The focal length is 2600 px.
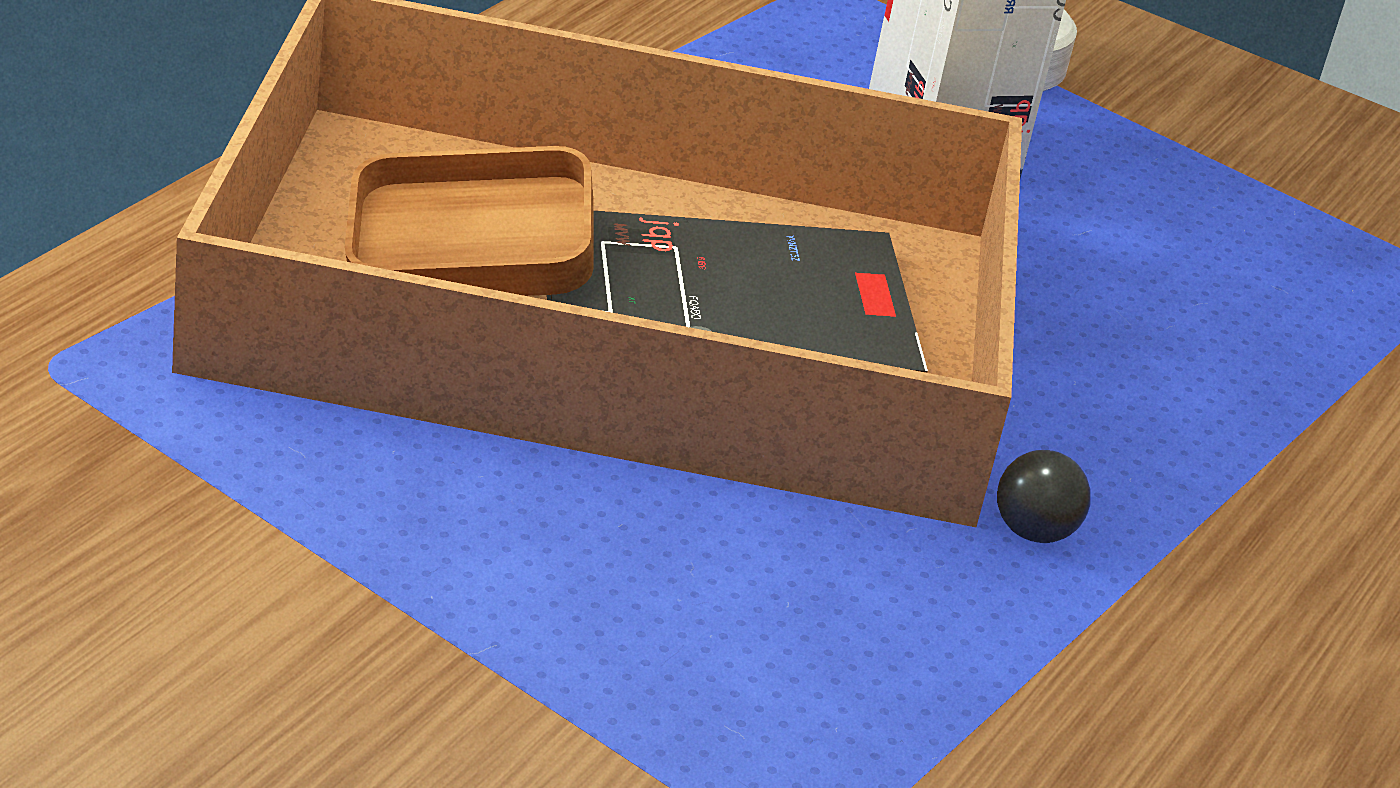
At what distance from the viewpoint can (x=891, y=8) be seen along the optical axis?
1.458 m

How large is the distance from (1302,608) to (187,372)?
52.5 centimetres

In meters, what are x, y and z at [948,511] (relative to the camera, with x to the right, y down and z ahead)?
(0.115, 0.054, 1.200)

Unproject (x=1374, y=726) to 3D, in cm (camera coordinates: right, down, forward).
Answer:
(29.3, 14.5, 113.1)

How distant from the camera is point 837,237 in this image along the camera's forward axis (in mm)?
1359

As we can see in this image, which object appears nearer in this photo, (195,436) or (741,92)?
(195,436)

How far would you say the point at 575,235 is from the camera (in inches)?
51.16

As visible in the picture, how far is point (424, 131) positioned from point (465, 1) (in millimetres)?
1601

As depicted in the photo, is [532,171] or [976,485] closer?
[976,485]

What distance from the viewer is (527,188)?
1.327 metres

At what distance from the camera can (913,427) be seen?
3.857ft

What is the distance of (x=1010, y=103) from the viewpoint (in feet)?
4.663

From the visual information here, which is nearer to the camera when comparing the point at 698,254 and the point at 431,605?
the point at 431,605

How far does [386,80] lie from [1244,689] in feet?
1.860

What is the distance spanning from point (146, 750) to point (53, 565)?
11.7 centimetres

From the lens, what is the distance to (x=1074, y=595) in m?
1.173

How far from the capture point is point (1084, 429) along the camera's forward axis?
4.201ft
